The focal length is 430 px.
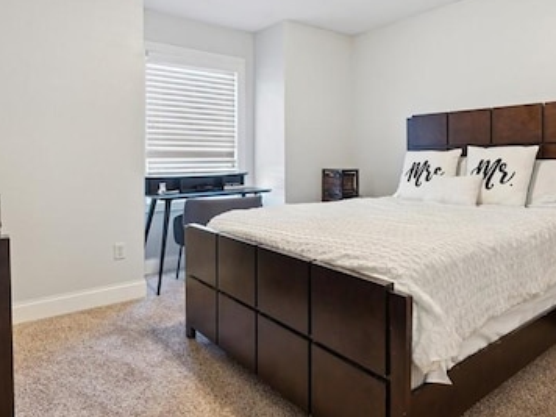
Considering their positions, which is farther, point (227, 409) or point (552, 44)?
point (552, 44)

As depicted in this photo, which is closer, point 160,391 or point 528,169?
point 160,391

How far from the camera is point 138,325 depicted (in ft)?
10.0

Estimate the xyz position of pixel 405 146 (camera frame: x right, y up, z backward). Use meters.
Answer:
(1.30, 0.64, -4.18)

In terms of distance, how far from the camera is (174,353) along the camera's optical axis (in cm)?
261

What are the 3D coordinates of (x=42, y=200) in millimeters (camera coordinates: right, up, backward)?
(-1607, 78, -3249)

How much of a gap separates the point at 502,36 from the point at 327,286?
2.81 m

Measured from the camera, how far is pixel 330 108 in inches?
184

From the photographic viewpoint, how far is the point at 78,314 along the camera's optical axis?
332 cm

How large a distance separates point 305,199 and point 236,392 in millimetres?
2700

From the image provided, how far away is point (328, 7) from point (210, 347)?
3.04m

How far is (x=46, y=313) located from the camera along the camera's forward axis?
330 cm

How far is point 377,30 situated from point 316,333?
3.71m

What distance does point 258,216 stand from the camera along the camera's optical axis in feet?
8.36

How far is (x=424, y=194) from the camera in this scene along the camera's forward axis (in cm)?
330

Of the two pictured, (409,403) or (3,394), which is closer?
(3,394)

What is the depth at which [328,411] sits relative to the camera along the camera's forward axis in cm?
170

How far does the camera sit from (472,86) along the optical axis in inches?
137

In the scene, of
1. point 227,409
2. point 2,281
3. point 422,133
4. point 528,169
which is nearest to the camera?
point 2,281

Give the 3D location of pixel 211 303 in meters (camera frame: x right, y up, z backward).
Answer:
(-0.35, -0.51, -2.53)

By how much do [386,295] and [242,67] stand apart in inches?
151

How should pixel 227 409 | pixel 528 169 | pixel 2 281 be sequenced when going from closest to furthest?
pixel 2 281 → pixel 227 409 → pixel 528 169

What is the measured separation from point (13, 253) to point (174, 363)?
1.48 metres
